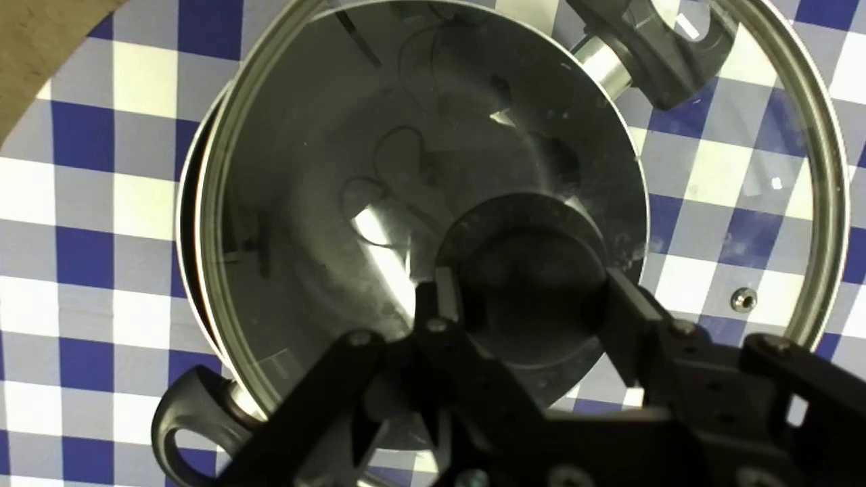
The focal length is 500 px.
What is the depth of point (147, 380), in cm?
38.6
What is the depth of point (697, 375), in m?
0.100
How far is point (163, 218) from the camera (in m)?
0.352
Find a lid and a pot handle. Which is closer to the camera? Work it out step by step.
Lid: pixel (419, 110), depth ≈ 19.6 cm
Pot handle: pixel (193, 408), depth ≈ 27.9 cm
Comparison: 19.6 < 27.9
Closer: lid
